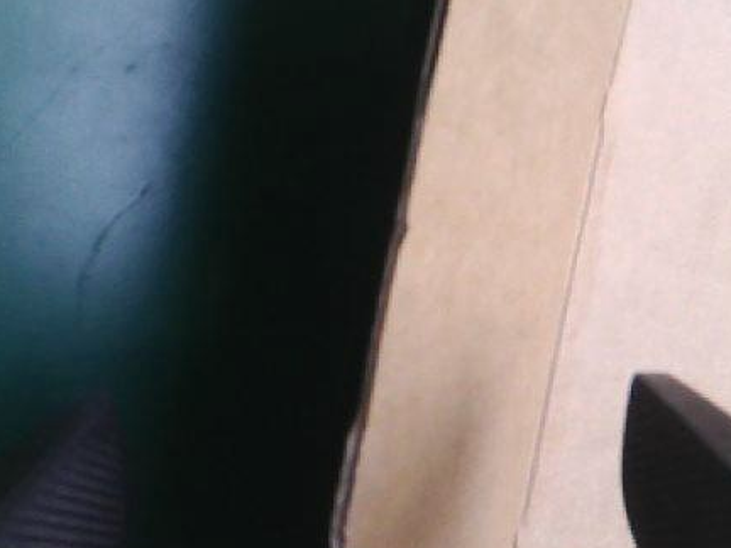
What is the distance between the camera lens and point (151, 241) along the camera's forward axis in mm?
145

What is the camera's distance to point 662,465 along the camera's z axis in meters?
0.107

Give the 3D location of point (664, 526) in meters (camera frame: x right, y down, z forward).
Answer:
(0.037, 0.032, 0.108)

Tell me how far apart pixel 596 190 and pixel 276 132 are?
3.14 inches

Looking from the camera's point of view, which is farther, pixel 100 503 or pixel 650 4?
pixel 650 4

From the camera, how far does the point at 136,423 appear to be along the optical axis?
5.87 inches

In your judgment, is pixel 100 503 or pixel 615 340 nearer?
pixel 100 503

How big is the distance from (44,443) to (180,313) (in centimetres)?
5.1

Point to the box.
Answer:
(506, 284)

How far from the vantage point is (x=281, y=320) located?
0.521 feet

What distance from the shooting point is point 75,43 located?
13.4 cm

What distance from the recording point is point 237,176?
5.92 inches

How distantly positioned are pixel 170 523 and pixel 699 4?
0.541 ft

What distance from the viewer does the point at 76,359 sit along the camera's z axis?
0.468ft

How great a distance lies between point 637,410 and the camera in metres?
0.114

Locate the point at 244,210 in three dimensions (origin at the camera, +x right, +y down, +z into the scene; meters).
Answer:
(-0.022, -0.012, 0.152)

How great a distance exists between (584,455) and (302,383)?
0.079m

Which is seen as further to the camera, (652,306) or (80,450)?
(652,306)
